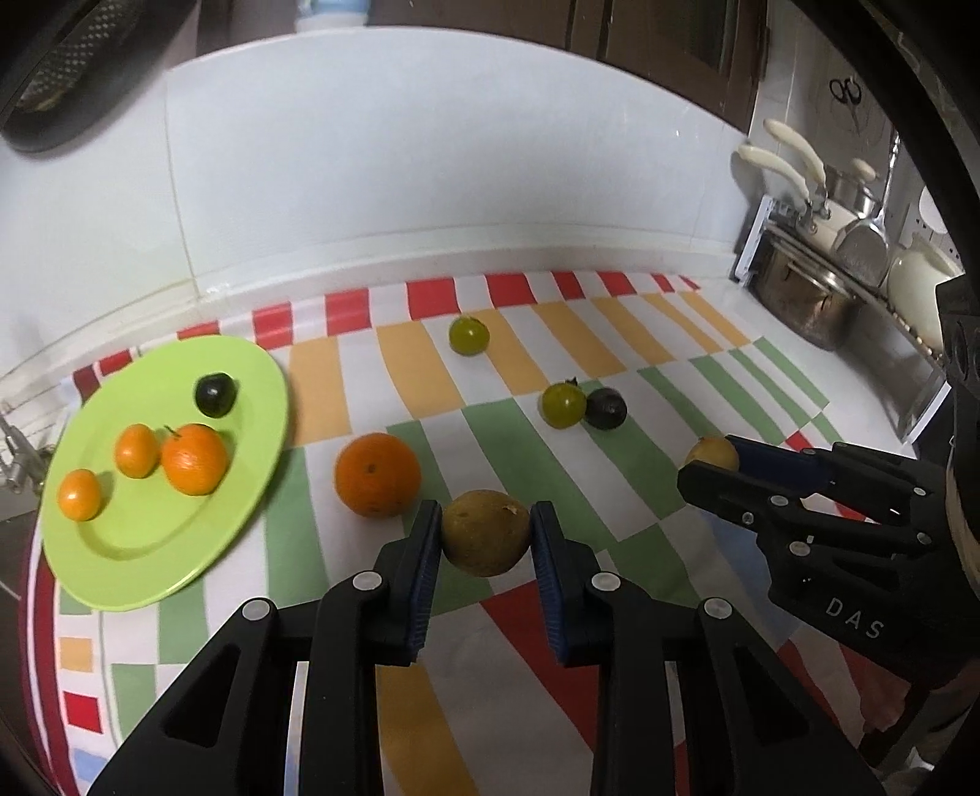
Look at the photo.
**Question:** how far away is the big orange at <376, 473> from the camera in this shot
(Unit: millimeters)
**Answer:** Roughly 158mm from the viewpoint.

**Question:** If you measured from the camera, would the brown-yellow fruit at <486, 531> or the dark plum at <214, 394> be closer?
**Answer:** That would be the brown-yellow fruit.

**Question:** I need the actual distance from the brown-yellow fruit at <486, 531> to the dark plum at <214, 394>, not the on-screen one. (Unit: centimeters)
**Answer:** roughly 19.5cm

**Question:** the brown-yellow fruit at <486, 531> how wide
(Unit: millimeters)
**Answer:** Something like 26mm.

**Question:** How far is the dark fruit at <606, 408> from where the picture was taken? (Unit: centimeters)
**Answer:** I'd say 21.9cm.

